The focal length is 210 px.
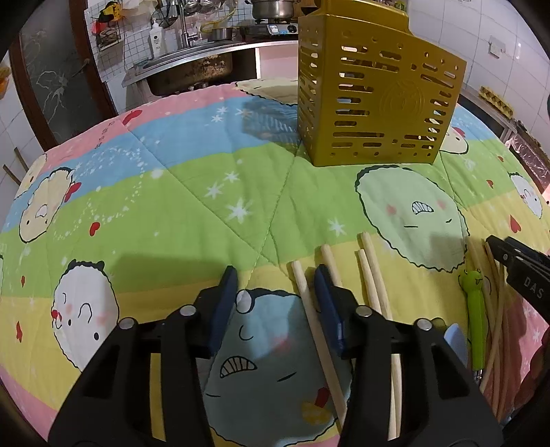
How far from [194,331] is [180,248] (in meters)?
0.080

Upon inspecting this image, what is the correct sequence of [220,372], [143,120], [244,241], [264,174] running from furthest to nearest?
[143,120], [264,174], [244,241], [220,372]

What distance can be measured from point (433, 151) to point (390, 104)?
0.303 ft

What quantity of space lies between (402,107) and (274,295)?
0.176 metres

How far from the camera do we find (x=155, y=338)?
0.198 feet

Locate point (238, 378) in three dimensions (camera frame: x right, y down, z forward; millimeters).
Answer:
(-19, 84, 87)

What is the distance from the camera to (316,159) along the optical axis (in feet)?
0.578

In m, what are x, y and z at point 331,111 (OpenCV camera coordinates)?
(0.042, -0.081, 0.141)

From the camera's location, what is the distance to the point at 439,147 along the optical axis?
171mm

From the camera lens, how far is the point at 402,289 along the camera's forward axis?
112 millimetres

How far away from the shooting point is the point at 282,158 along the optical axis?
0.183 meters

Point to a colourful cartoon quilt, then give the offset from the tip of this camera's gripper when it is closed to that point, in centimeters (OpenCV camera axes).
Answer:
(193, 179), offset (-7.0, -6.9, 4.0)

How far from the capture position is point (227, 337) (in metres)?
0.102

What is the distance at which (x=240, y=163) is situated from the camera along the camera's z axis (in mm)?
180

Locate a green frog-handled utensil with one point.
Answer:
[475, 309]

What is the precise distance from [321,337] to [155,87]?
109.0 cm

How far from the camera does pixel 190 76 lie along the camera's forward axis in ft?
2.496

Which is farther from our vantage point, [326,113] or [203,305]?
[326,113]

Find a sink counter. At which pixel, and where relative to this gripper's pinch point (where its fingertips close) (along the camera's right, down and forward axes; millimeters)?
[193,65], offset (-365, -721, 585)

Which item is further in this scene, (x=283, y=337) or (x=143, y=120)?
(x=143, y=120)

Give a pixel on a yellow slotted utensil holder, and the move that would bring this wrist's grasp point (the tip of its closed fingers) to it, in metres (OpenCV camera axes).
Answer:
(374, 102), offset (0.078, -0.125, 0.005)
